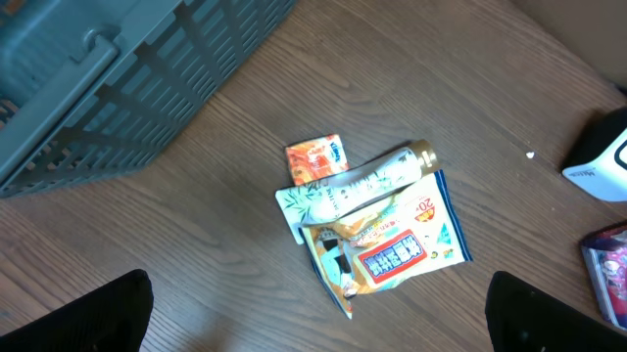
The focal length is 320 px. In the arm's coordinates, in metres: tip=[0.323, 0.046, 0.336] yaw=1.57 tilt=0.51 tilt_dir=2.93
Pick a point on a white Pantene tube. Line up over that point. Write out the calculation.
White Pantene tube: pixel (316, 201)
Spot straight below the gripper: (285, 211)
Error right in the image ≈ 0.040 m
Error up in the image ≈ 0.014 m
Image right, in the arm's axes = (cos(yaw), sin(yaw)) = (cos(1.57), sin(1.57)) = (0.001, 1.000)
Image up, in the arm's axes = (-sin(yaw), cos(yaw)) = (-1.000, 0.001)
Move = error right * image right + error up * image up = 0.040 * (0.001, 1.000) + 0.014 * (-1.000, 0.001) = (-0.014, 0.040) m
New position = tip + move = (0.323, 0.046) + (-0.014, 0.040) = (0.309, 0.086) m
Length of the move = sqrt((-0.014)^2 + 0.040^2) = 0.042 m
Lined up before moving (within 0.02 m)? 0.042 >= 0.02, so no
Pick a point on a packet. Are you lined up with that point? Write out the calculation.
Packet: pixel (397, 240)
Spot straight below the gripper: (285, 211)
Error right in the image ≈ 0.146 m
Error up in the image ≈ -0.036 m
Image right, in the arm's axes = (cos(yaw), sin(yaw)) = (cos(1.57), sin(1.57)) = (0.001, 1.000)
Image up, in the arm's axes = (-sin(yaw), cos(yaw)) = (-1.000, 0.001)
Move = error right * image right + error up * image up = 0.146 * (0.001, 1.000) + (-0.036) * (-1.000, 0.001) = (0.036, 0.146) m
New position = tip + move = (0.323, 0.046) + (0.036, 0.146) = (0.359, 0.192) m
Length of the move = sqrt(0.036^2 + 0.146^2) = 0.150 m
Lined up (within 0.02 m)? 0.150 >= 0.02, so no
